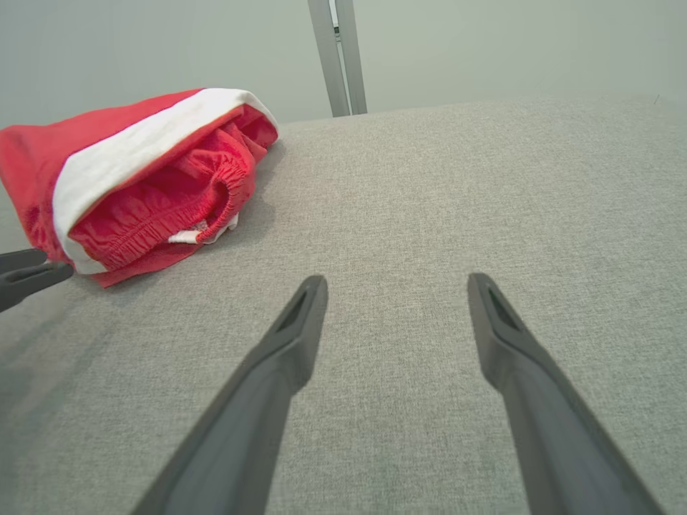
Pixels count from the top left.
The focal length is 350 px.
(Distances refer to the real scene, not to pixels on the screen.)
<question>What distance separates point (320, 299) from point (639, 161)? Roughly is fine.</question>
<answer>Around 34cm.</answer>
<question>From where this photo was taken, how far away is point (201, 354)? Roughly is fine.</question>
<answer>Around 22cm.</answer>
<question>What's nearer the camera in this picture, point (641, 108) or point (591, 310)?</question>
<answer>Point (591, 310).</answer>
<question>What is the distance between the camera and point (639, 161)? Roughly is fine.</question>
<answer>Around 28cm.</answer>
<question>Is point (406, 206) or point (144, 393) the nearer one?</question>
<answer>Point (144, 393).</answer>
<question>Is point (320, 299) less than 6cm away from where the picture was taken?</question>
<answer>No.</answer>
